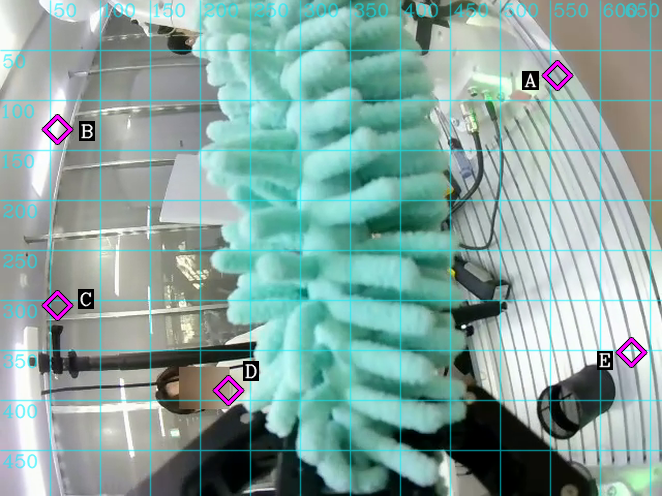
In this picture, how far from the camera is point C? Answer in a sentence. It's 212 centimeters away.
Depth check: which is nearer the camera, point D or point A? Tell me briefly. Closer: point A
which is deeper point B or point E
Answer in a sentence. Point B is further.
